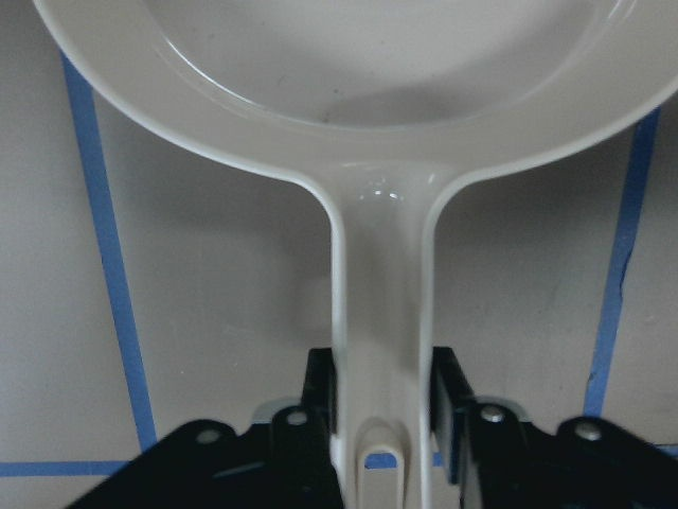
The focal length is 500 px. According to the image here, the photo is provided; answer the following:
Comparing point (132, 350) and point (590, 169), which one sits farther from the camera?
point (132, 350)

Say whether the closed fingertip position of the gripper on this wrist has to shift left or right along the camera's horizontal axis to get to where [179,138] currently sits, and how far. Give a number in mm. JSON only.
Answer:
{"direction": "left", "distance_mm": 61}

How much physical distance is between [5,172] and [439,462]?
0.254 meters

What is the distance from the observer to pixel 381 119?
20.0 cm

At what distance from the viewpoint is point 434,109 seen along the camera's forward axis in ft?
0.653

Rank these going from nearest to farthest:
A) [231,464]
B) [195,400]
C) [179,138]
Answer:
[231,464] < [179,138] < [195,400]

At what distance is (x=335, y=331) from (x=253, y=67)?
10.8cm

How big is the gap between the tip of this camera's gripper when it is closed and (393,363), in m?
0.005

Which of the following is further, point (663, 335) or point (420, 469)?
point (663, 335)

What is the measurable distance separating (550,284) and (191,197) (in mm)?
172

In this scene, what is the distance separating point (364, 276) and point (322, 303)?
82 mm

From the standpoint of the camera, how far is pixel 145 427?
0.260 metres

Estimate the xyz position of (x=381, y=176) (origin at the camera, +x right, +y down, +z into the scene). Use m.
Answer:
(0.011, -0.024, 0.158)

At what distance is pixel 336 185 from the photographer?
6.17 inches

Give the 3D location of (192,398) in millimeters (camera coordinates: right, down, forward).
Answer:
(-80, 74, 254)

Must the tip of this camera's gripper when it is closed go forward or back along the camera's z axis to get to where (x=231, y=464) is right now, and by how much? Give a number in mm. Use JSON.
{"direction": "back", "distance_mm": 58}

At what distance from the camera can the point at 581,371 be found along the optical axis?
0.254 metres

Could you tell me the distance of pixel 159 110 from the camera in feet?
0.507

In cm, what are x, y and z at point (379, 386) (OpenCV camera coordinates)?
(1.0, 4.3, 16.0)

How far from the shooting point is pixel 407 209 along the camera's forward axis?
157 millimetres

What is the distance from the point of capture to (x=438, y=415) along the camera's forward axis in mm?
140

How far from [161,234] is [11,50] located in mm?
93

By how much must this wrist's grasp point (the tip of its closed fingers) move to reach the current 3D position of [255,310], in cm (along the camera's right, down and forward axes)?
(-5.6, -1.1, 7.9)

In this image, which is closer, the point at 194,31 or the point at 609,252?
the point at 194,31

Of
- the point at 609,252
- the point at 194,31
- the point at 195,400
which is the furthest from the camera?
the point at 195,400

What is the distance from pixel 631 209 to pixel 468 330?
0.093m

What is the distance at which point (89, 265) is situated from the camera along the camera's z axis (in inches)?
9.01
